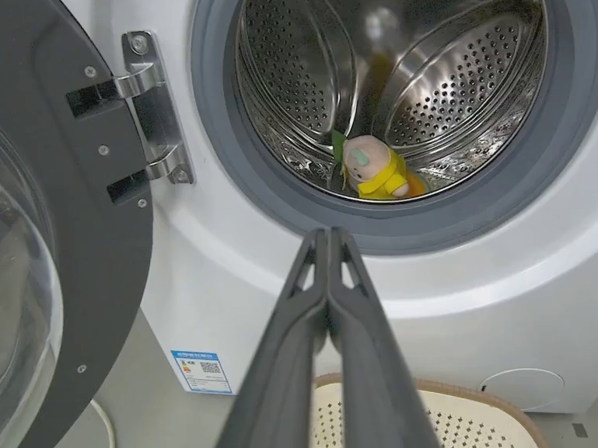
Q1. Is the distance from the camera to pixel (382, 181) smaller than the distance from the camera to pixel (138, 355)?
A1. Yes.

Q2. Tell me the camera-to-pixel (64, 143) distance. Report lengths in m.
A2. 0.282 metres.

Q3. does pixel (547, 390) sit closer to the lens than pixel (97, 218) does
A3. No.

